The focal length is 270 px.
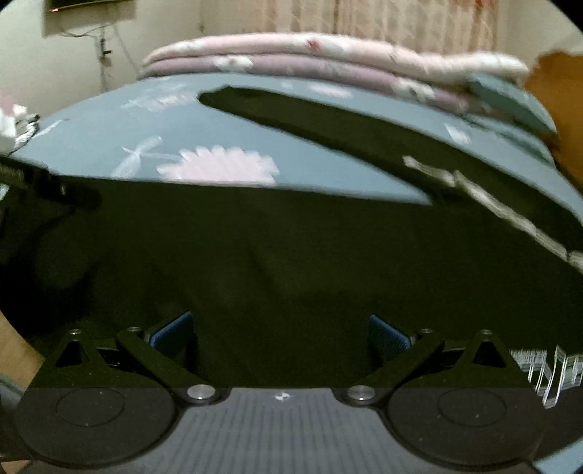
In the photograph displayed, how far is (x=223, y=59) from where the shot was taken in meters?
0.979

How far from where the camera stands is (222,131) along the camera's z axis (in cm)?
40.4

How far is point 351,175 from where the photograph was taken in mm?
310

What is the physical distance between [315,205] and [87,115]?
32.09 inches

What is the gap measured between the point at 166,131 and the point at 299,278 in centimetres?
38.4

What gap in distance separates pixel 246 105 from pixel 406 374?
1.861ft

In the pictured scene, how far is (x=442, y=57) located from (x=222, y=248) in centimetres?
107.0

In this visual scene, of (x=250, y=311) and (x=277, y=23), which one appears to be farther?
(x=277, y=23)

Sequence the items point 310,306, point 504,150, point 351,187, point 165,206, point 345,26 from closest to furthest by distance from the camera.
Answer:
point 310,306 → point 165,206 → point 351,187 → point 504,150 → point 345,26

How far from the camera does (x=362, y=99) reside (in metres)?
0.672

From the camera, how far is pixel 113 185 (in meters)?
0.267

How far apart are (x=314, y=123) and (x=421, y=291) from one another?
35.6 cm

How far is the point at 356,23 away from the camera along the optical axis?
1615 mm

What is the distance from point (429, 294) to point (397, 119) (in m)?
0.519

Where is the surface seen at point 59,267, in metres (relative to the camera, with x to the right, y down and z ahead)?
(-0.199, 0.015, 0.181)

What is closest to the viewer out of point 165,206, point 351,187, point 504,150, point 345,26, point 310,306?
point 310,306

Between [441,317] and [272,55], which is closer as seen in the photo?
[441,317]

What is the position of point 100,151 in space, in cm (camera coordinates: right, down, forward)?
(-31.0, -16.7, 36.0)

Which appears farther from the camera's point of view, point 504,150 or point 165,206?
point 504,150

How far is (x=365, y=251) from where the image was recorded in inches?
8.20

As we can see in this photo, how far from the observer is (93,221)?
0.725 feet

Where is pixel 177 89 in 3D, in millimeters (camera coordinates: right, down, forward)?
(-337, -515, 708)

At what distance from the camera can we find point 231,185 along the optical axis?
0.869 feet
